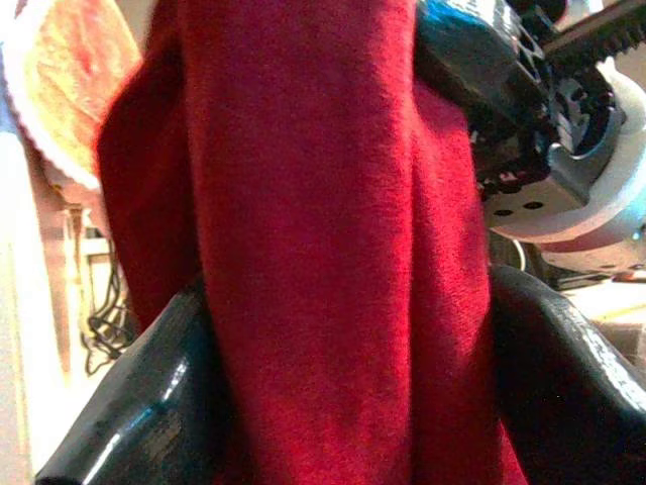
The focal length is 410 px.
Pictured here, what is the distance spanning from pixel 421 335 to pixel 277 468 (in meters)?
0.03

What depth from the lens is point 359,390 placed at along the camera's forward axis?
0.07 metres

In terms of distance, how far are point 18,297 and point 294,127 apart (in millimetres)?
304

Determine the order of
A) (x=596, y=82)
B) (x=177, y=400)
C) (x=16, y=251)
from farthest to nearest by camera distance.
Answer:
(x=16, y=251), (x=596, y=82), (x=177, y=400)

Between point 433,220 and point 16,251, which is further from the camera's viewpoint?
point 16,251

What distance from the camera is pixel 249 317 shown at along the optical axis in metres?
0.06

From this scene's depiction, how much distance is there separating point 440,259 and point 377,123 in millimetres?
26

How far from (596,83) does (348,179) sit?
0.10 meters

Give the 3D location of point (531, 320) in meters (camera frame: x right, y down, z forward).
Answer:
(0.035, 0.013, 0.069)

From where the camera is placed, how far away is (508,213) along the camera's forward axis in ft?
0.42

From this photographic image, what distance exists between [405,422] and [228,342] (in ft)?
0.10

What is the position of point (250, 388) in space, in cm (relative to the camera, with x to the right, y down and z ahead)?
(-1.2, 2.2, 6.4)

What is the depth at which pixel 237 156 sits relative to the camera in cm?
6.5

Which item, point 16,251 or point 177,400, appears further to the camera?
point 16,251

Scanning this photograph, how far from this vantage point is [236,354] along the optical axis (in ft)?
0.21

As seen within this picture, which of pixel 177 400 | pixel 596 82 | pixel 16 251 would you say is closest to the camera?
pixel 177 400

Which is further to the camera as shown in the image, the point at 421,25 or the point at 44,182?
the point at 44,182

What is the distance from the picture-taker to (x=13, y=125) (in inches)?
11.07

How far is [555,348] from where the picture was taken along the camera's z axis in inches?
2.51

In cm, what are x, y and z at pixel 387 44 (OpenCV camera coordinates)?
(1.0, -3.2, 6.4)

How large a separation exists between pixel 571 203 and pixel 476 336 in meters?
0.07

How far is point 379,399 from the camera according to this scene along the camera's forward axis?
0.07 meters

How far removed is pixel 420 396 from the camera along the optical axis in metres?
0.07
